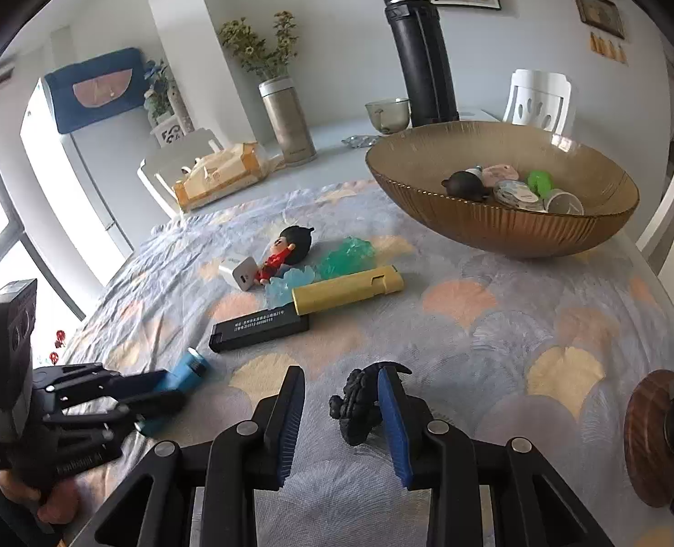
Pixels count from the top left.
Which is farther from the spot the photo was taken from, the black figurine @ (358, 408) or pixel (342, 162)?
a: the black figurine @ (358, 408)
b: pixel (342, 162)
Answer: b
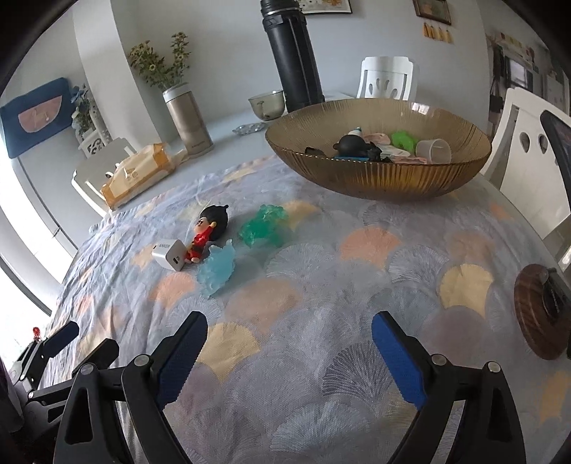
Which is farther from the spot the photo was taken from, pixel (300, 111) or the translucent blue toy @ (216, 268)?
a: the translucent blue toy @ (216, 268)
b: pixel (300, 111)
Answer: b
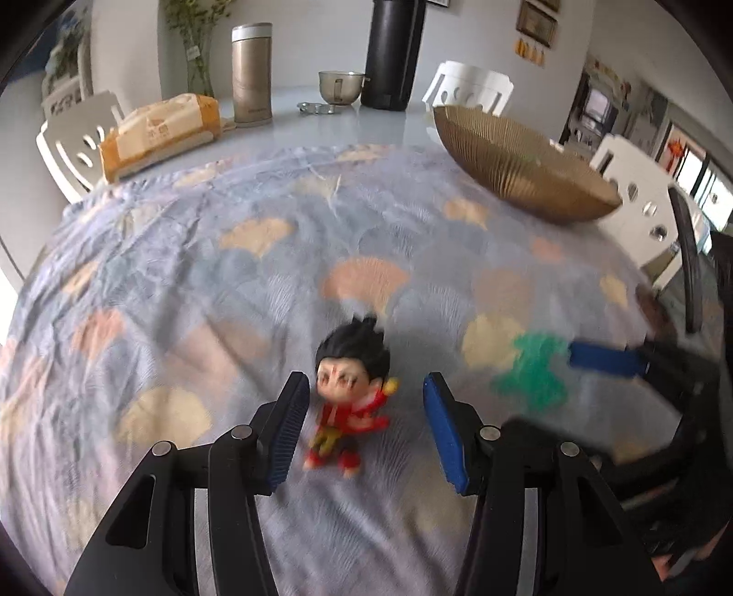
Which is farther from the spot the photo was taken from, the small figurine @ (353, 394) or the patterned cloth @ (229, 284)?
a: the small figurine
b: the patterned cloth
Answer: b
